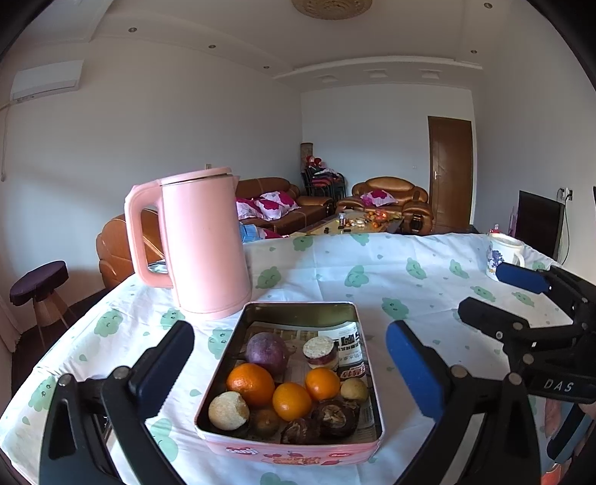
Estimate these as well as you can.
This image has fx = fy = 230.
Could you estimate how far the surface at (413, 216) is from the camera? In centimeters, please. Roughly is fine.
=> around 307 centimeters
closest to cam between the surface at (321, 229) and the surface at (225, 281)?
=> the surface at (225, 281)
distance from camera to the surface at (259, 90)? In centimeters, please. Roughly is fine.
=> around 331 centimeters
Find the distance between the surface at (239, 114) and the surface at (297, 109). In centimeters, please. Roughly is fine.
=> around 176 centimeters
